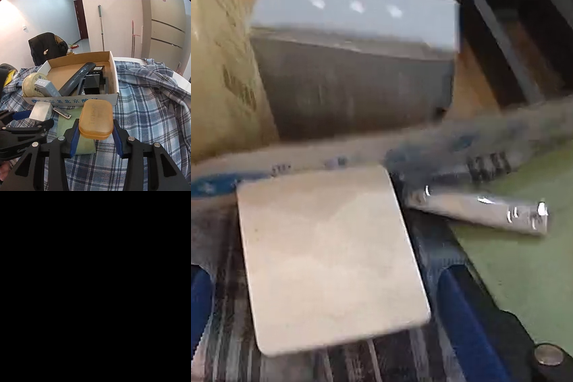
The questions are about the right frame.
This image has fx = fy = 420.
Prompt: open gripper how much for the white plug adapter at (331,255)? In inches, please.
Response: 1.7 inches

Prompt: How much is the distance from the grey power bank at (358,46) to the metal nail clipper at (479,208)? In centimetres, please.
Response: 7.1 centimetres

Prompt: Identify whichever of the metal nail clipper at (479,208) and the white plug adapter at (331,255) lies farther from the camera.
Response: the metal nail clipper

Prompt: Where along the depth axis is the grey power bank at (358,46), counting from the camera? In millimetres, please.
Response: 87 millimetres

